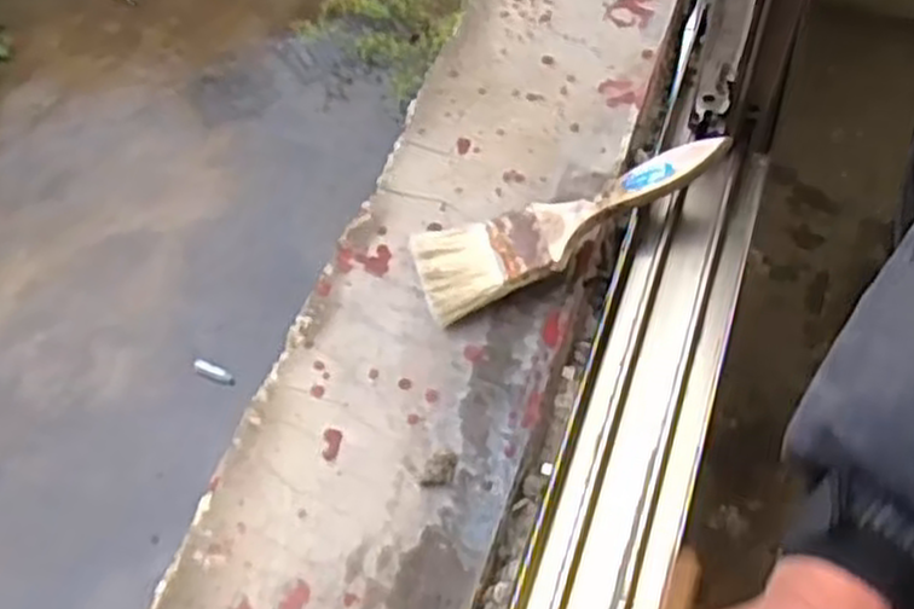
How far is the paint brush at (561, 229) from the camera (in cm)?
53.2
